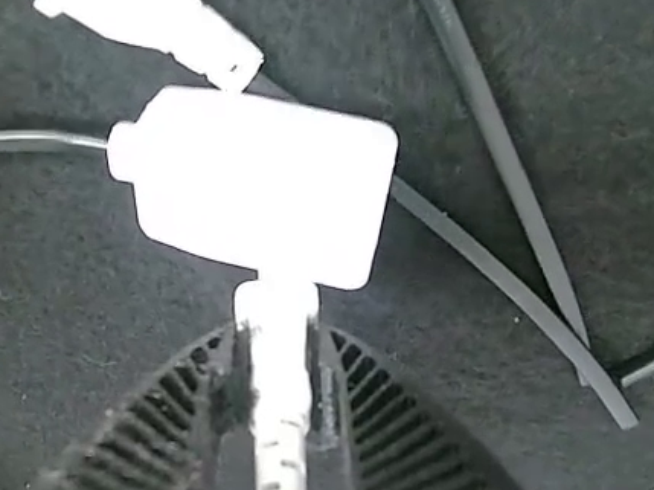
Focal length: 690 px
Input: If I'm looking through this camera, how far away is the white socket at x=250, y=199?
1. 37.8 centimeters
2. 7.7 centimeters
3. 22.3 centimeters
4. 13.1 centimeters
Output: 4
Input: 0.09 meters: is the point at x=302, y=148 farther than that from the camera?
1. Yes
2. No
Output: 1
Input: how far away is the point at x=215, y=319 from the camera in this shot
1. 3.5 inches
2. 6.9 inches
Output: 2
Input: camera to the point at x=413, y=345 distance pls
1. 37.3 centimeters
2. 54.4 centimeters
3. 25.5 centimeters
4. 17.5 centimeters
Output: 4
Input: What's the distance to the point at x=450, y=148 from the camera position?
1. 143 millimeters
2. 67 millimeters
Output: 1
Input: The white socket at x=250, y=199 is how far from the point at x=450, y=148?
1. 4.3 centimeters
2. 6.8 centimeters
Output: 1
